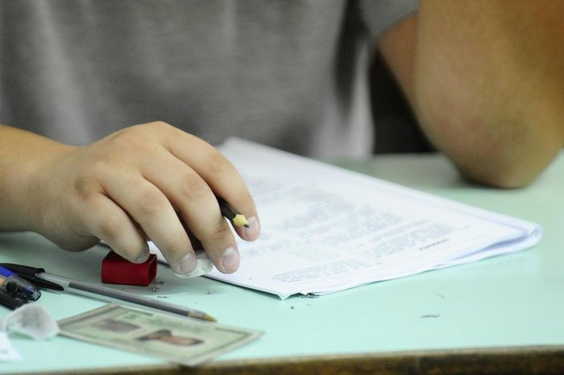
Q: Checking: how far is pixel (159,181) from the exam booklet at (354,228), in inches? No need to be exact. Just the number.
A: 7
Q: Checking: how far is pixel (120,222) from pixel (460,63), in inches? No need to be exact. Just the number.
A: 19
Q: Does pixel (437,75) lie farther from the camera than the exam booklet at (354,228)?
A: Yes
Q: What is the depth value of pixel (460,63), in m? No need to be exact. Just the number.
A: 1.11
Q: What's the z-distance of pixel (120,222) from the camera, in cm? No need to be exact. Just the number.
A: 75
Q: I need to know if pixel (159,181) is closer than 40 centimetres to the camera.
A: No
